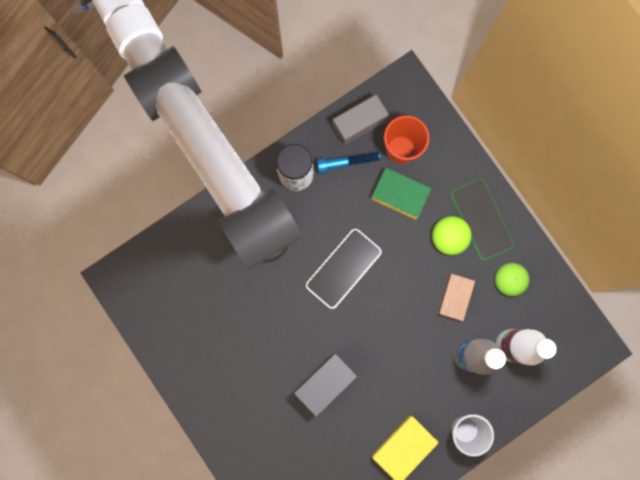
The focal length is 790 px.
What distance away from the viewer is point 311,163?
55.61 inches

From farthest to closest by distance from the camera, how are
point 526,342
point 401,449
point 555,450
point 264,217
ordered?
point 555,450 → point 401,449 → point 526,342 → point 264,217

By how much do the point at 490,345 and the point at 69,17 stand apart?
156.2 centimetres

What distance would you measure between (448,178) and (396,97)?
0.618 feet

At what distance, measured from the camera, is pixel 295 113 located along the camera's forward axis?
8.149 feet

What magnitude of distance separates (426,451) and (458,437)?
7.2cm

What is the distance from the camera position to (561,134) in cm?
192.6

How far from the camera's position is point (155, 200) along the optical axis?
8.046ft

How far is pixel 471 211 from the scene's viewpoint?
1517 mm

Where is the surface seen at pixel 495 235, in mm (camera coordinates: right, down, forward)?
(334, -9, 1512)

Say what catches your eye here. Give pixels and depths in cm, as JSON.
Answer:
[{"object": "bottle", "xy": [478, 355], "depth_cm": 132.3}, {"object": "sponge", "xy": [401, 193], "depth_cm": 149.7}]

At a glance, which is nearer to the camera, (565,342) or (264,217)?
(264,217)

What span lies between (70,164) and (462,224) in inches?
57.33

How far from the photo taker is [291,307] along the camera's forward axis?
4.936 feet

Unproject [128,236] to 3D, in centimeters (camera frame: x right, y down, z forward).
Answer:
(-58.9, -1.1, 244.0)

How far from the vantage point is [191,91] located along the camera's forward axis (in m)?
1.115

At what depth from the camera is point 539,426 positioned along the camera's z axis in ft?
7.813

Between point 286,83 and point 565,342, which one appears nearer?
point 565,342
